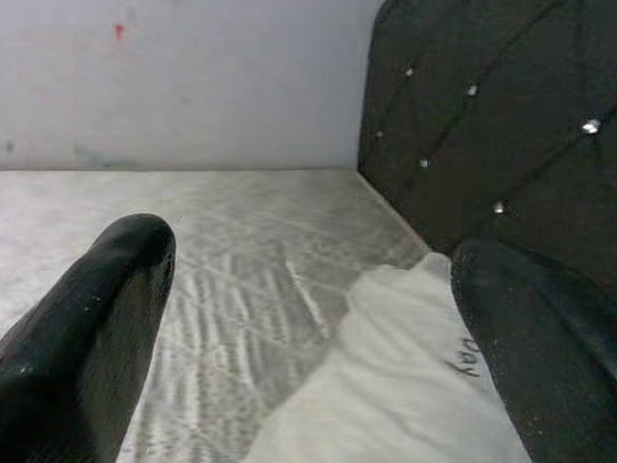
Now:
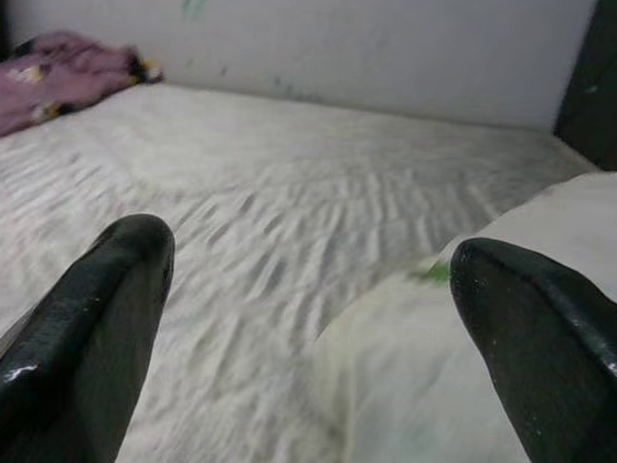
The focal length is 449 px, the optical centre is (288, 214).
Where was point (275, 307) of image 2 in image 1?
out of view
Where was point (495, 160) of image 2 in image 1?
[309, 219]
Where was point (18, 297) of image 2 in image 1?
out of view
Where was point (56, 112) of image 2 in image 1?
out of view
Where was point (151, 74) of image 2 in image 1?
out of view
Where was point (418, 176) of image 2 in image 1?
[237, 263]
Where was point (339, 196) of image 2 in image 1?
hidden
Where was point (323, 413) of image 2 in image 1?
out of view
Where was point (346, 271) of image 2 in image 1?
[165, 447]
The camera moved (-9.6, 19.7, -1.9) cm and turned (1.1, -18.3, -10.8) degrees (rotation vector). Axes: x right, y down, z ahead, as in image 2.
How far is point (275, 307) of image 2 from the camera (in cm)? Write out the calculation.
Match in image 1: out of view, so can't triangulate
Depth: about 48.6 cm
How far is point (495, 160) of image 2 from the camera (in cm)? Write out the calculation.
Match in image 1: (309, 219)
Lens distortion: small
Without the rotation = (309, 219) rotated by (-1.1, 18.3, 10.8) degrees = (457, 247)
Shift in y = 247 - 160 = 87 px
Pixels from centre = 247 - 214 = 33 px
Depth = (focal length * move down - pixels from centre * move ahead) / shift = (449 * 19.7 - 33 * (-1.9)) / 87 = (8845.3 - (-62.7)) / 87 = 8908 / 87 = 102.4 cm
